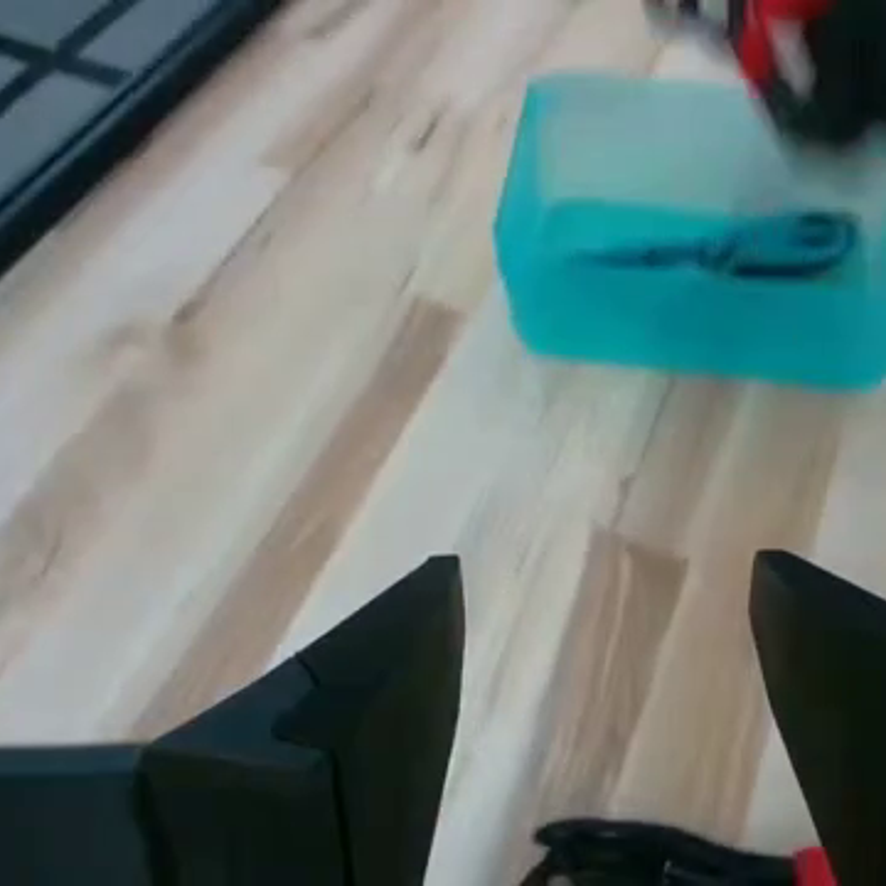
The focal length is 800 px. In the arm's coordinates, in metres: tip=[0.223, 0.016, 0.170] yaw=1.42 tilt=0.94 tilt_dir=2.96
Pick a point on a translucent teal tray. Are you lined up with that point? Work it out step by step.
Translucent teal tray: at (650, 161)
Spot straight below the gripper: (550, 816)
Offset right in the picture: about 0.053 m
Offset up in the picture: about 0.297 m
Picture right, in the arm's axes = (cos(yaw), sin(yaw)) = (cos(1.42), sin(1.42)) = (0.150, 0.989)
Picture up, in the arm's axes = (-sin(yaw), cos(yaw)) = (-0.989, 0.150)
Move = offset right * picture right + offset up * picture up = 0.053 * (0.150, 0.989) + 0.297 * (-0.989, 0.150) = (-0.286, 0.097) m
New position = tip + move = (0.223, 0.016) + (-0.286, 0.097) = (-0.063, 0.113) m
Length of the move = sqrt((-0.286)^2 + 0.097^2) = 0.302 m
Lined up (within 0.02 m)? 0.302 >= 0.02, so no
